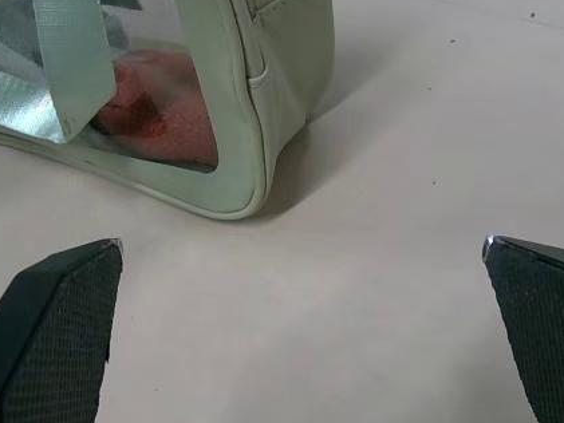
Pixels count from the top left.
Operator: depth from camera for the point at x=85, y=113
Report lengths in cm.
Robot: 20.4 cm
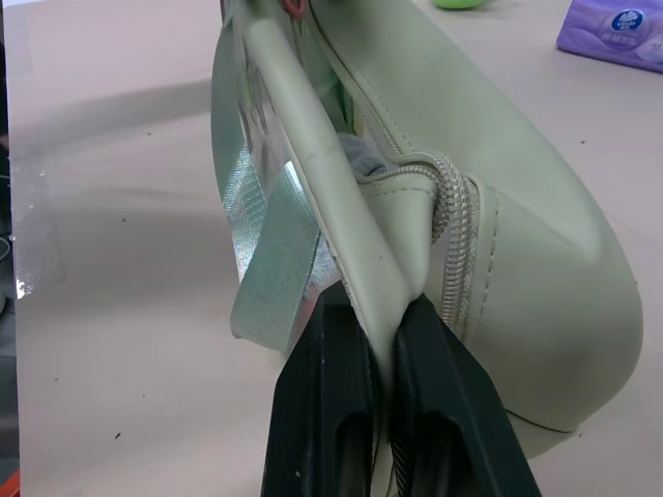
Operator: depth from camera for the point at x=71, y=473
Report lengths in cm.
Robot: 18.4 cm
